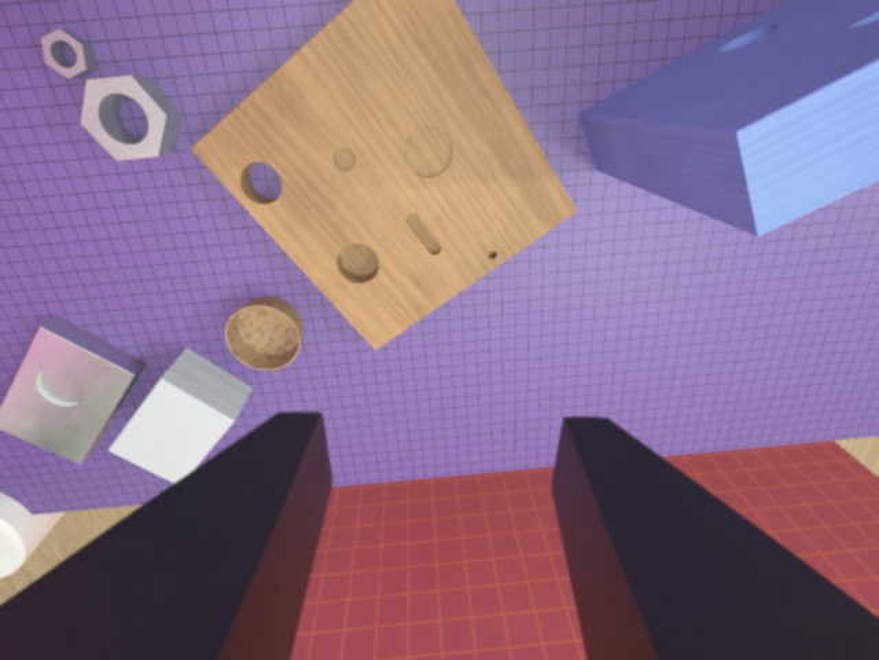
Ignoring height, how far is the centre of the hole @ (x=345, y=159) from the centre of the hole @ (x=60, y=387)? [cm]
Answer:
25cm
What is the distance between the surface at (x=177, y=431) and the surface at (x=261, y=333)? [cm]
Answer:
8cm
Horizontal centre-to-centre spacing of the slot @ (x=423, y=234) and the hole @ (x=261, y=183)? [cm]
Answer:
10cm
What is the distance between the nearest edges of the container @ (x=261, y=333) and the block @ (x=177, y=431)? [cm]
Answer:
3cm
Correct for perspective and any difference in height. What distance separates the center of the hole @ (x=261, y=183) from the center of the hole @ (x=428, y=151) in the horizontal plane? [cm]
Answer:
10cm
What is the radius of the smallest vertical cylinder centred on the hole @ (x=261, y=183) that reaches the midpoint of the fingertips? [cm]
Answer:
9cm
